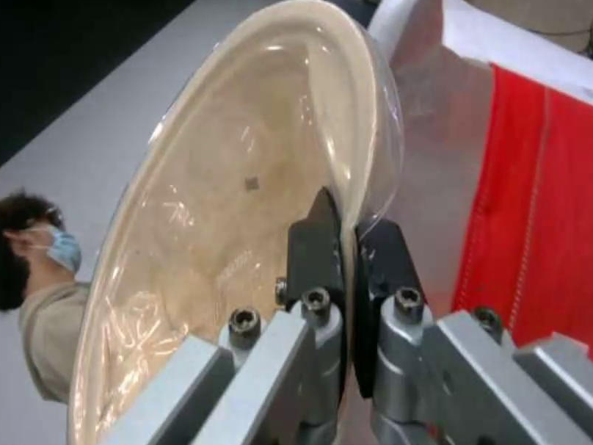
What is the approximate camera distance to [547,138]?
14.3 cm

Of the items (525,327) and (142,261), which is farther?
(142,261)

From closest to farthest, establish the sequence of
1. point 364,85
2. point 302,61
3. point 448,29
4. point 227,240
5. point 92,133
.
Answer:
point 364,85
point 302,61
point 227,240
point 448,29
point 92,133

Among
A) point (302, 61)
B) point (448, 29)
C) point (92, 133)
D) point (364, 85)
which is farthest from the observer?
point (92, 133)

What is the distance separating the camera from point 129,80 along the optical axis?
167.75 inches

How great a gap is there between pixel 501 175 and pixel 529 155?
0.014 metres

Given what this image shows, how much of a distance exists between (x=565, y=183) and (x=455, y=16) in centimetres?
16.6

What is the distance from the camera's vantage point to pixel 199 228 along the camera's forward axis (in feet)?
0.654

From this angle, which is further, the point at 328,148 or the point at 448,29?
the point at 448,29

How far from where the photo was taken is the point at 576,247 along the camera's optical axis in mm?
134

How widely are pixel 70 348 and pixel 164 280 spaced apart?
71.1cm

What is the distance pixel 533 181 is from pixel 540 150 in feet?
0.036

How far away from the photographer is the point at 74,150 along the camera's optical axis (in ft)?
12.016

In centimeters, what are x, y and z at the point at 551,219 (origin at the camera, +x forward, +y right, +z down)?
(13.6, 10.0, -0.1)

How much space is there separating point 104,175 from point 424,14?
151.23 inches

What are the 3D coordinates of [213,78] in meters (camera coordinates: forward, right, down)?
(0.183, -0.042, -0.056)

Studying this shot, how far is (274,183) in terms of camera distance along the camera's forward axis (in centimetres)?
18.5

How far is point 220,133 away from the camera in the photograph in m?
0.188

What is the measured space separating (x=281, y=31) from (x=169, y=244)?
0.355 ft

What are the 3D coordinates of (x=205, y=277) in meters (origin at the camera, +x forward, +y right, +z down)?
(0.200, -0.051, 0.023)

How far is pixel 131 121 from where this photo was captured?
12.979 ft

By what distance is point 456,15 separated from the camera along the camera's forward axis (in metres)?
0.267

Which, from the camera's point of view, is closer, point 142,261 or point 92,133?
point 142,261
